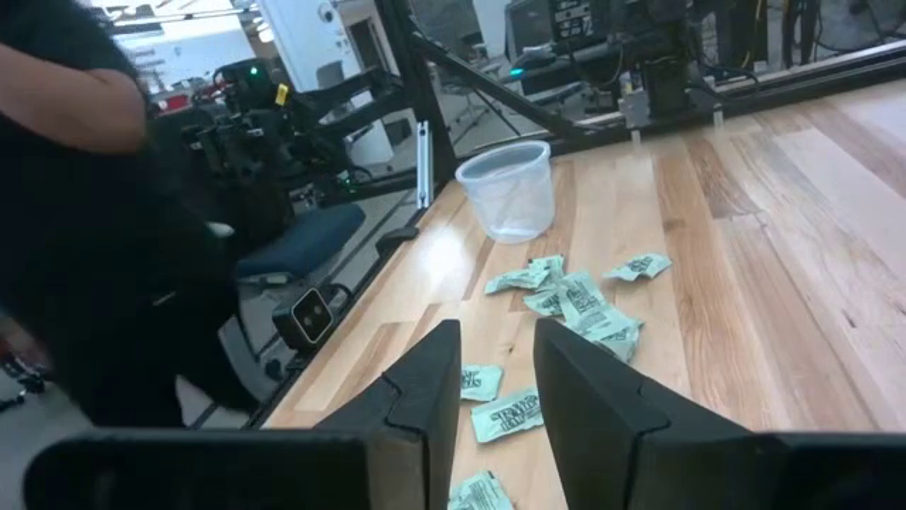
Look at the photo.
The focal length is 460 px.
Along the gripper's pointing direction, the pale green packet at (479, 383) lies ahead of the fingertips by 17.9 cm.
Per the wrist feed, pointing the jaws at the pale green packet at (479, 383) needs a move down.
